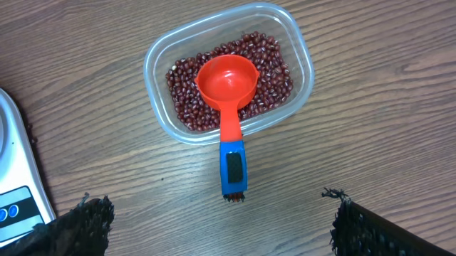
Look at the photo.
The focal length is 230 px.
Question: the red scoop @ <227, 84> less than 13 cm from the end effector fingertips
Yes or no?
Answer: No

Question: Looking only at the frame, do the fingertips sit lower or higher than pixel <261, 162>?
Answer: Lower

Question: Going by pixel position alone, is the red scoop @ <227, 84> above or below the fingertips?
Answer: Above

